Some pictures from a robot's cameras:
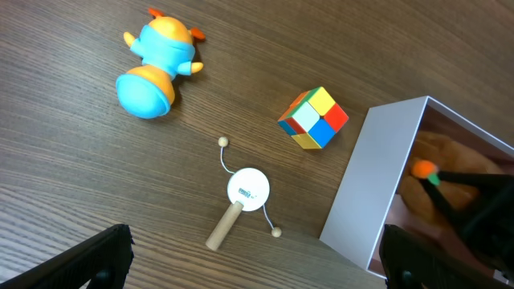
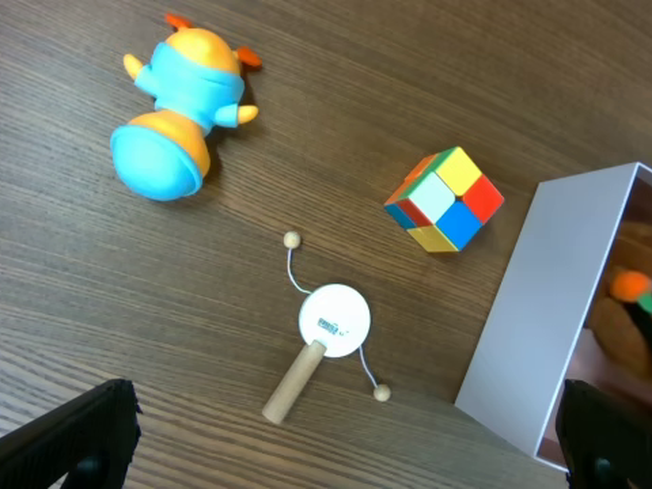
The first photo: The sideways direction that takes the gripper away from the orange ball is left.
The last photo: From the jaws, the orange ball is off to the right as seen in the photo.
